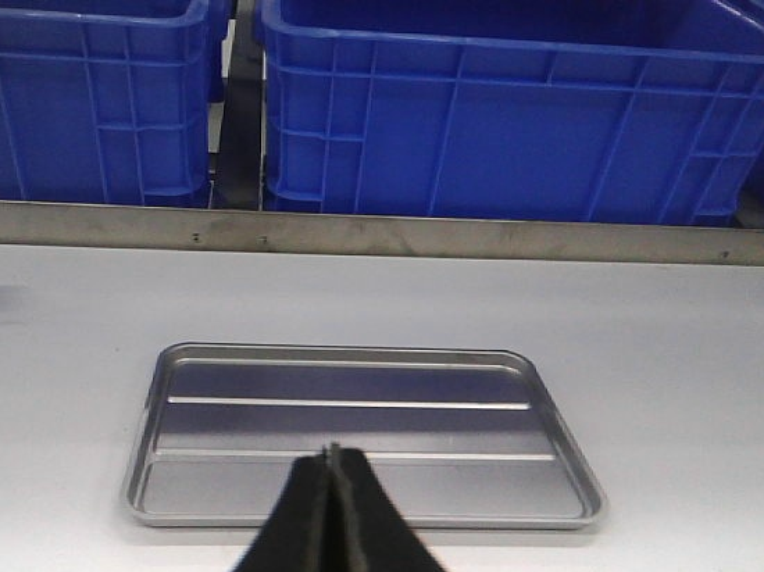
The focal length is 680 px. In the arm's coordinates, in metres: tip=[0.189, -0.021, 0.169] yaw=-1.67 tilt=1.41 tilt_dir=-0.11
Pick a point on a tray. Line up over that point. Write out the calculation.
Tray: pixel (463, 433)
Where the gripper would land: below the picture
Gap right in the picture: about 0.082 m
Gap up in the picture: about 0.221 m
Picture right, in the arm's axes = (cos(yaw), sin(yaw)) = (cos(-1.67), sin(-1.67)) = (-0.099, -0.995)
Picture up, in the arm's axes = (-sin(yaw), cos(yaw)) = (0.995, -0.099)
Move = gap right * picture right + gap up * picture up = 0.082 * (-0.099, -0.995) + 0.221 * (0.995, -0.099) = (0.212, -0.103) m
Target = tip + move = (0.189, -0.021) + (0.212, -0.103) = (0.401, -0.124) m
Distance to move = sqrt(0.212^2 + (-0.103)^2) = 0.236 m
Lined up before moving (within 0.02 m)? 0.236 >= 0.02, so no
